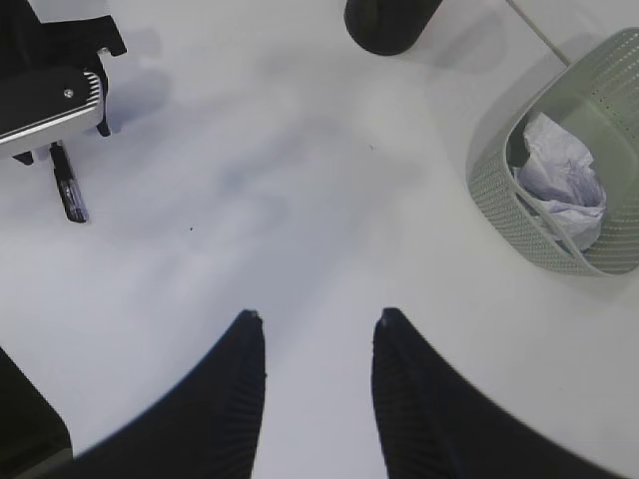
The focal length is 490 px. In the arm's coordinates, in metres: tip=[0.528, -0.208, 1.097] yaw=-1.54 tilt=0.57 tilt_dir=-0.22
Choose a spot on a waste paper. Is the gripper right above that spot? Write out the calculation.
Waste paper: at (560, 171)
Spot straight below the gripper: (253, 291)
Error right in the picture ≈ 0.268 m
Error up in the picture ≈ 0.105 m
Picture right, in the arm's axes = (cos(yaw), sin(yaw)) = (cos(-1.54), sin(-1.54)) = (0.031, -1.000)
Picture up, in the arm's axes = (-sin(yaw), cos(yaw)) = (1.000, 0.031)
Move = error right * picture right + error up * picture up = 0.268 * (0.031, -1.000) + 0.105 * (1.000, 0.031) = (0.113, -0.265) m
New position = tip + move = (0.528, -0.208) + (0.113, -0.265) = (0.641, -0.473) m
Distance to move = sqrt(0.113^2 + (-0.265)^2) = 0.288 m
Lined up (within 0.02 m)? 0.288 >= 0.02, so no
